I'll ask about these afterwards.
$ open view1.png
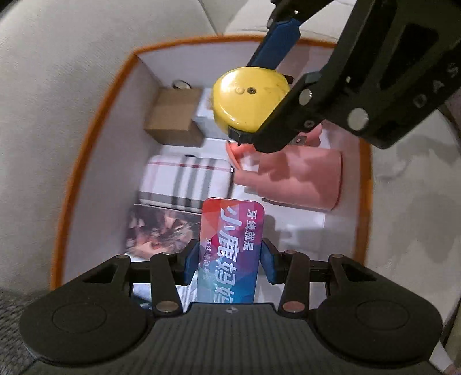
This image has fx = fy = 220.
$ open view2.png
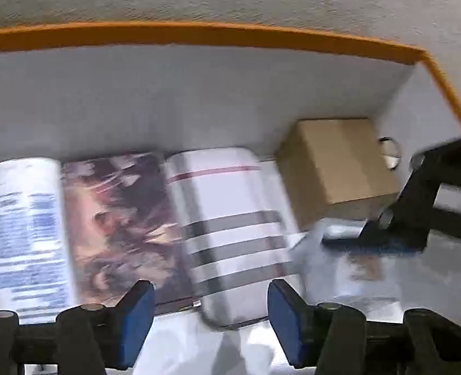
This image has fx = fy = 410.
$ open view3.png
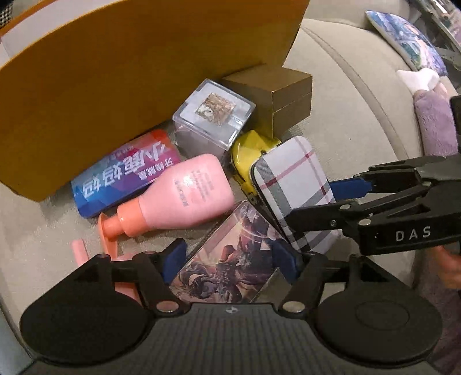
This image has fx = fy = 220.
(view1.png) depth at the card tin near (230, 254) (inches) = 4.7
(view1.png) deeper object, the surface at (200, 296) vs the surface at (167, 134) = surface at (167, 134)
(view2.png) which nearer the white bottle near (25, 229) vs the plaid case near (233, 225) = white bottle
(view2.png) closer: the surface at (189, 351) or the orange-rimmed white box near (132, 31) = orange-rimmed white box near (132, 31)
